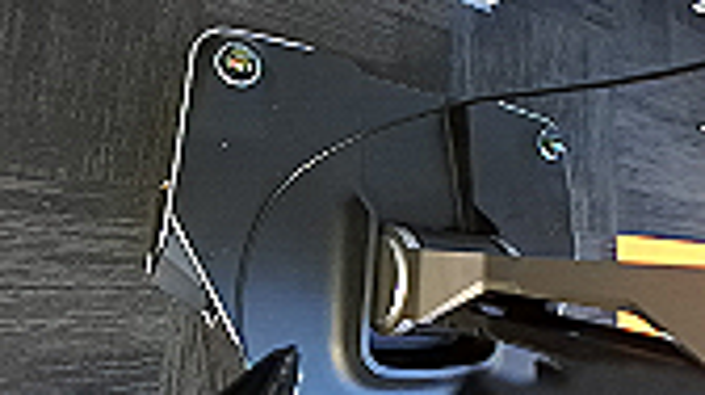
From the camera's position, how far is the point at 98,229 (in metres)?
0.646

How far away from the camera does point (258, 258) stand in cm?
42.8

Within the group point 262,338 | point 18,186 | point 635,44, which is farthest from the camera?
point 635,44

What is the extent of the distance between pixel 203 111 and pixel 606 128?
123.9 centimetres

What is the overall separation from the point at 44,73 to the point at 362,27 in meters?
0.632

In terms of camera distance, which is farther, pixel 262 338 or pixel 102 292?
pixel 102 292

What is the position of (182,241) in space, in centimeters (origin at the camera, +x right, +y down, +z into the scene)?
(-17.7, 3.6, 40.2)

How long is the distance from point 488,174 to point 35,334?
30.72 inches

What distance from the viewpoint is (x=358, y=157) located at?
0.517 meters

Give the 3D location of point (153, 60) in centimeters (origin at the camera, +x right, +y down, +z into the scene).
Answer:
(-35.9, -27.2, 69.3)

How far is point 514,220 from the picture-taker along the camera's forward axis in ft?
2.001

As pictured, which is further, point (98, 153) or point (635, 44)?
point (635, 44)

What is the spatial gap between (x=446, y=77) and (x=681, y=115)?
1.037 meters

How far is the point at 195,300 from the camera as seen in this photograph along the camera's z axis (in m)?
0.446

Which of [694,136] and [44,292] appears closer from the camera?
[44,292]

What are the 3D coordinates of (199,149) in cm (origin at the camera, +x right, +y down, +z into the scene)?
(-16.9, -6.7, 43.0)

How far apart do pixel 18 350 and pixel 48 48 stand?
1.638 ft

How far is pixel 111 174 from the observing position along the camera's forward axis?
658 mm

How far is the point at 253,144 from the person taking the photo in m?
0.457

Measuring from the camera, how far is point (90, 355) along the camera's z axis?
0.633 meters

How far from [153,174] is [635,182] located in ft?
4.616

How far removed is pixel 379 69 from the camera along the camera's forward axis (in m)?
0.888

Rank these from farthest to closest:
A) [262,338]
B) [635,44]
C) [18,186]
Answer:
1. [635,44]
2. [18,186]
3. [262,338]
